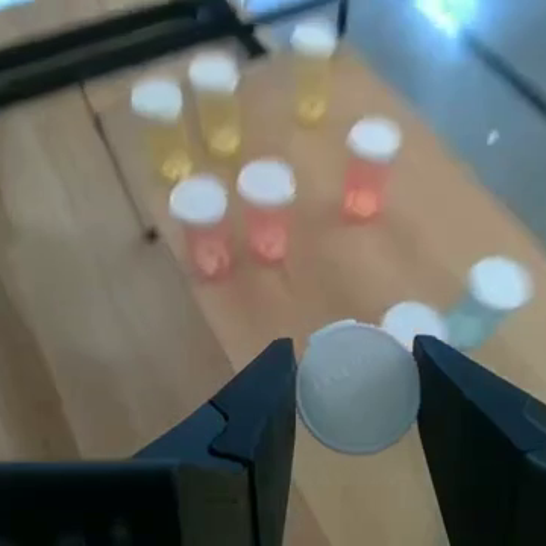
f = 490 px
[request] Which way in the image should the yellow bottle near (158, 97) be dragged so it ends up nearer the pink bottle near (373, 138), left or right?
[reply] Right.
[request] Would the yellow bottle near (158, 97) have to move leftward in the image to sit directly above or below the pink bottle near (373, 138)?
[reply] No.
